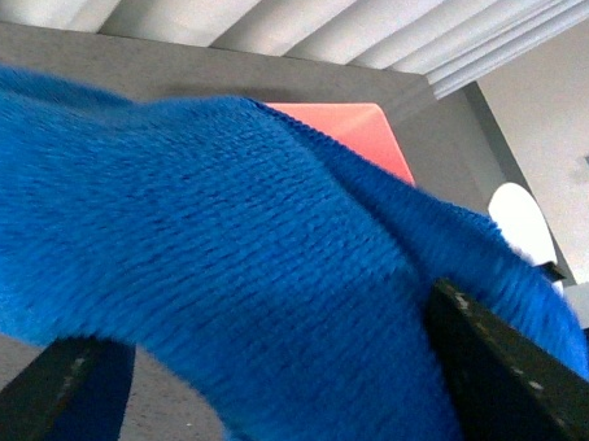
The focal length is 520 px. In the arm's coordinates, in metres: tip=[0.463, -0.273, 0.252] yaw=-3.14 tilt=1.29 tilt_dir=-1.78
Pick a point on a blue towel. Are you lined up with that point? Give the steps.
Blue towel: pixel (39, 208)
Spot straight below the gripper: (275, 298)
Error right in the picture ≈ -0.047 m
Error up in the picture ≈ 0.002 m
Picture right, in the arm's axes = (cos(yaw), sin(yaw)) = (cos(-3.14), sin(-3.14)) = (-1.000, -0.002)
Picture up, in the arm's axes = (-sin(yaw), cos(yaw)) = (0.002, -1.000)
Move = error right · picture right + error up · picture up = -0.047 · (-1.000, -0.002) + 0.002 · (0.002, -1.000) = (0.047, -0.002) m
Target = tip + move = (0.463, -0.273) + (0.047, -0.002) = (0.510, -0.275) m
Distance to move = √(0.047² + (-0.002)²) = 0.047 m
Lined up (within 0.02 m)? 0.047 ≥ 0.02, so no
